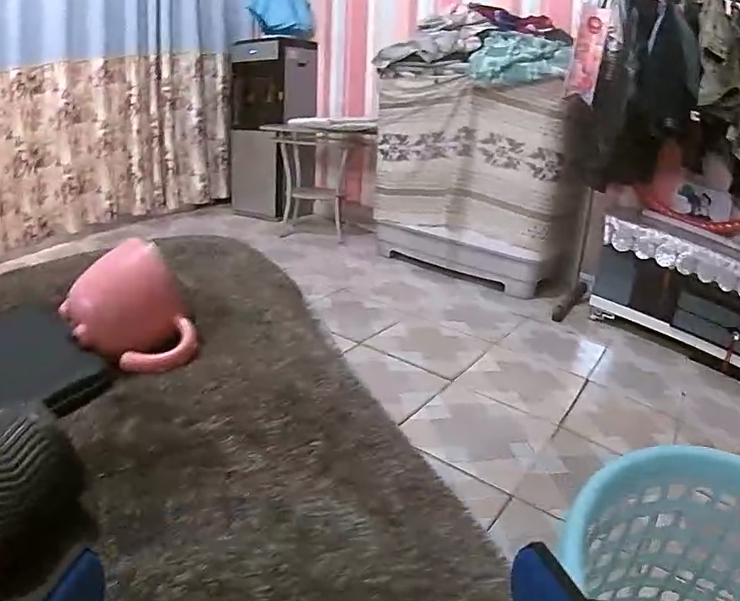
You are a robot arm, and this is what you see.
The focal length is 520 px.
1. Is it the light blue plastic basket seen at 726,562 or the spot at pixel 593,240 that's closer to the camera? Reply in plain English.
Should be the light blue plastic basket seen at 726,562.
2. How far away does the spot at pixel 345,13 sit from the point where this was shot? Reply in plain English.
2.53 metres.
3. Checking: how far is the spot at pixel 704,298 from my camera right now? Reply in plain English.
The depth is 1.60 metres.
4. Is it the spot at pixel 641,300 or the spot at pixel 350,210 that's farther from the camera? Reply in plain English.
It's the spot at pixel 350,210.
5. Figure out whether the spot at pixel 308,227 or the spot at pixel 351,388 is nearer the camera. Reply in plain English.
The spot at pixel 351,388 is in front.
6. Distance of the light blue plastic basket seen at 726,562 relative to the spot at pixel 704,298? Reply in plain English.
approx 1.63 metres
